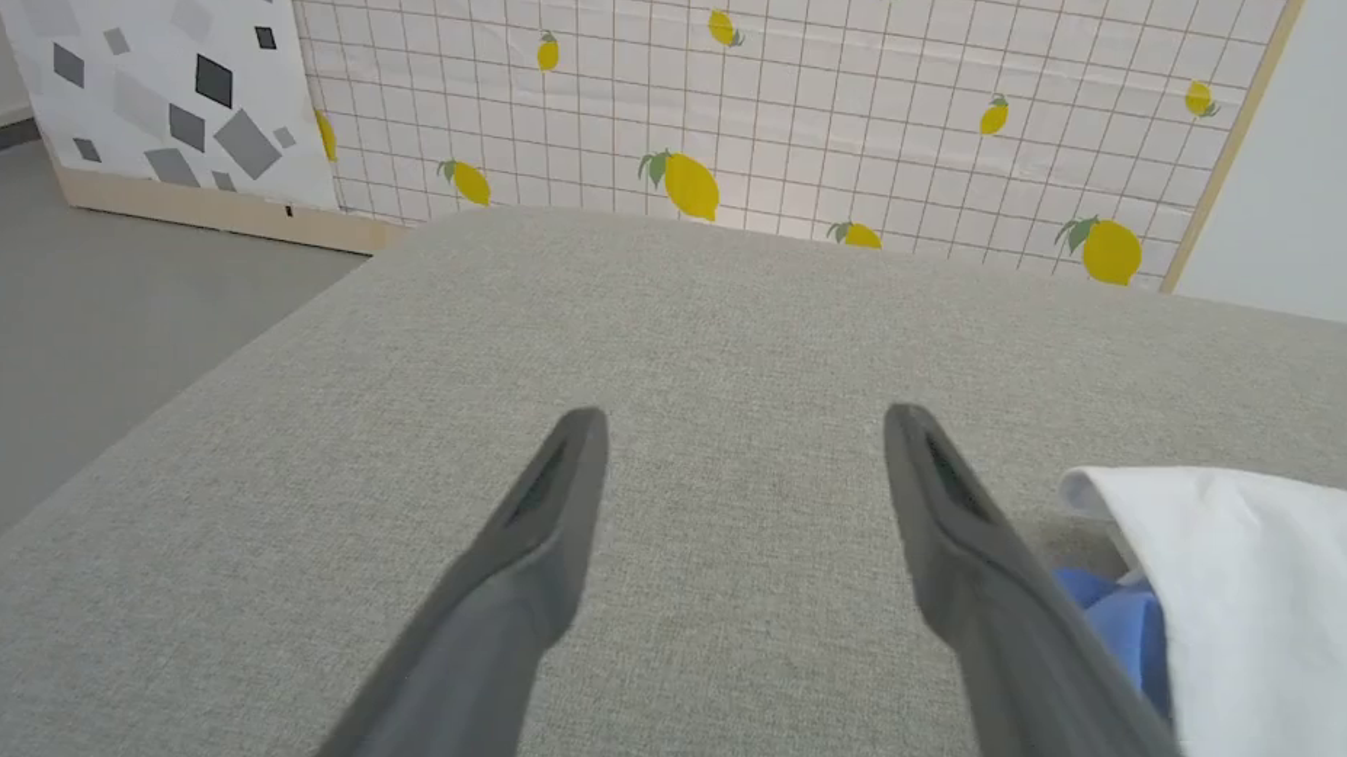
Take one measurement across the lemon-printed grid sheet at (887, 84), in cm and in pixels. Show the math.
True size ≈ 126.7 cm
Edge pixels: (313, 84), (1251, 84)
Apparent size = 1251 - 313 = 938 px
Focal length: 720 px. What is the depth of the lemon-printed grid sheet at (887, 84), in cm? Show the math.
Distance from the camera = focal length * true size / apparent size = 720 * 126.7 / 938 = 97.3 cm
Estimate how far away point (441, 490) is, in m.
0.286
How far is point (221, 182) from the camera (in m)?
1.170
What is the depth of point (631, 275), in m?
0.450
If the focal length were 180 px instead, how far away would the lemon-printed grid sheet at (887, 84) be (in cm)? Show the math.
Distance from the camera = focal length * true size / apparent size = 180 * 126.7 / 938 = 24.3 cm
